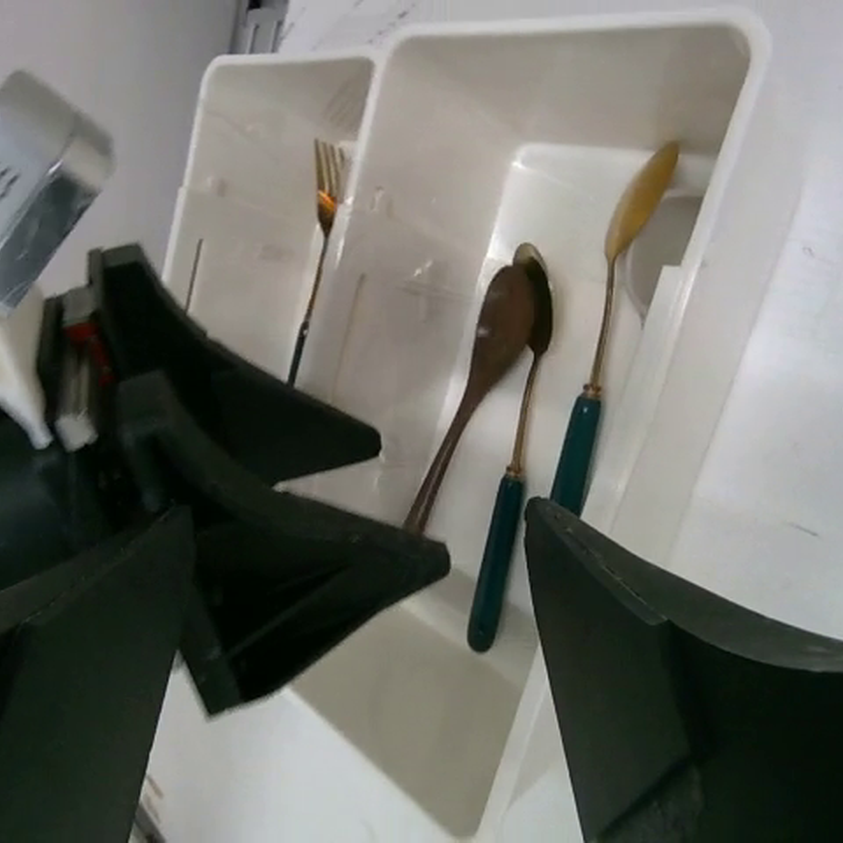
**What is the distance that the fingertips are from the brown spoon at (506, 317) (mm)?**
About 179 mm.

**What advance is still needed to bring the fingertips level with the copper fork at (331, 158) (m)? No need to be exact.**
I'd say 0.30 m.

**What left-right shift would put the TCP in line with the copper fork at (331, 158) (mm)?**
24 mm left.

